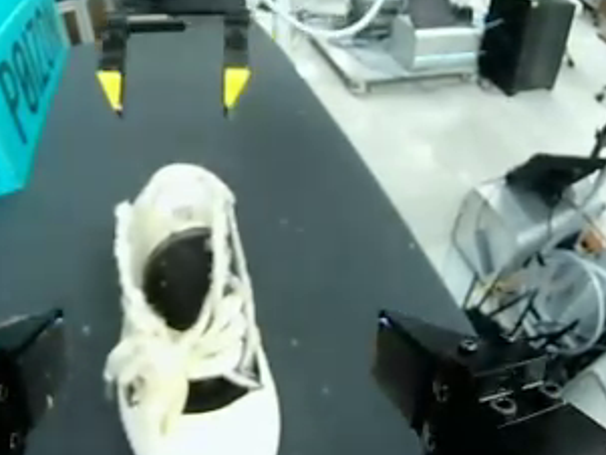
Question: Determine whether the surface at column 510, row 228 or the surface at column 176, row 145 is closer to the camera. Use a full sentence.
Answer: Of the surface at column 510, row 228 and the surface at column 176, row 145, the one in front from the camera's view is the surface at column 176, row 145.

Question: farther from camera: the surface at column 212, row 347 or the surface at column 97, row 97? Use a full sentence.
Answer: Between the surface at column 212, row 347 and the surface at column 97, row 97, the one lying at greater depth is the surface at column 97, row 97.

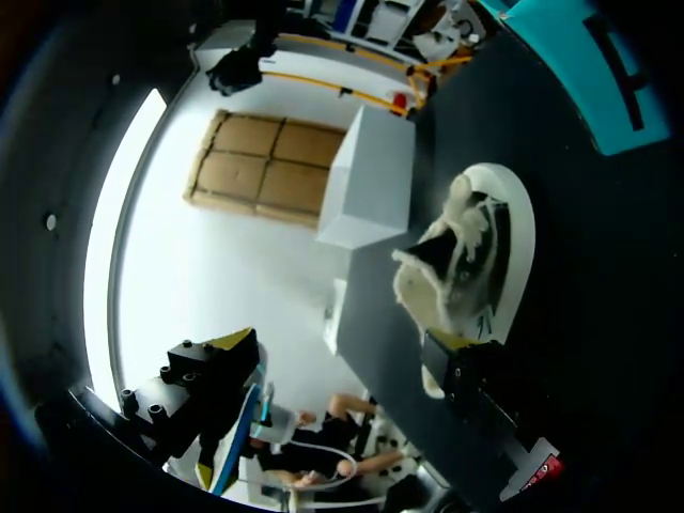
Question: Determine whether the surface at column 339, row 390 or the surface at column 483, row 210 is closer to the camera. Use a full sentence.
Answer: Of the surface at column 339, row 390 and the surface at column 483, row 210, the one in front from the camera's view is the surface at column 483, row 210.

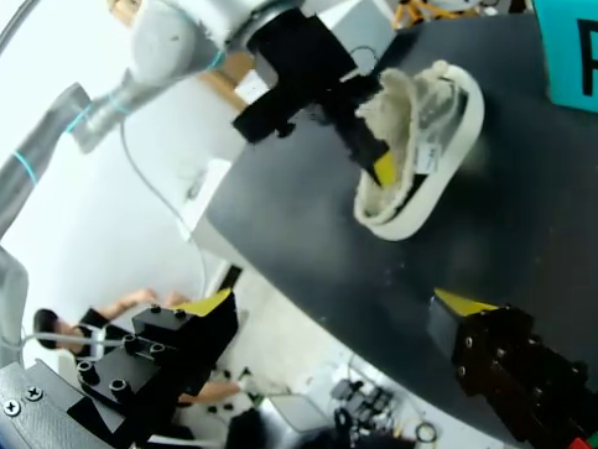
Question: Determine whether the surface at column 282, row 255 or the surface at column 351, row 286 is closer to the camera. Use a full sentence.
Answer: Of the surface at column 282, row 255 and the surface at column 351, row 286, the one in front from the camera's view is the surface at column 351, row 286.

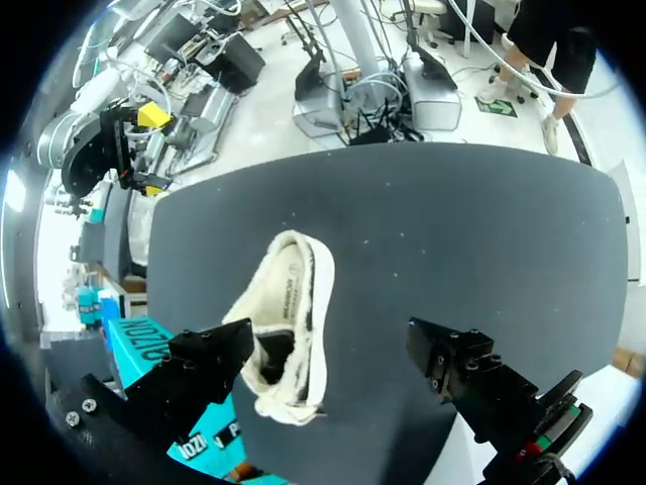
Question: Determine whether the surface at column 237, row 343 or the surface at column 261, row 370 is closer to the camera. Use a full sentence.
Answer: Of the surface at column 237, row 343 and the surface at column 261, row 370, the one in front from the camera's view is the surface at column 237, row 343.

